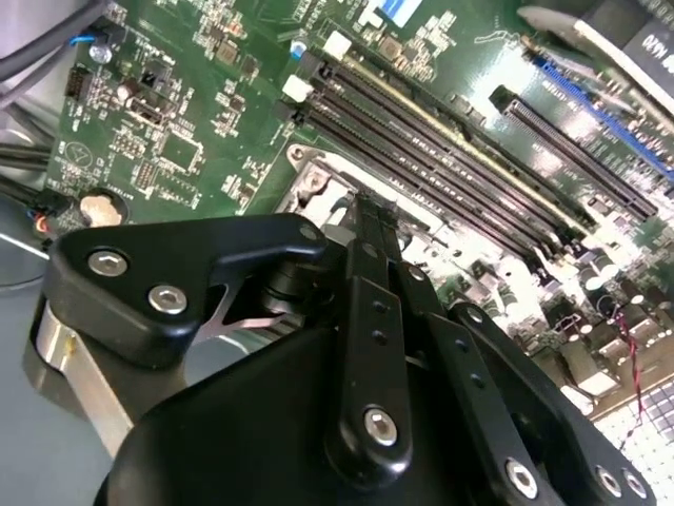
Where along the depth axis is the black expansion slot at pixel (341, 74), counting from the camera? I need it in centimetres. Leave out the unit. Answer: 16.2
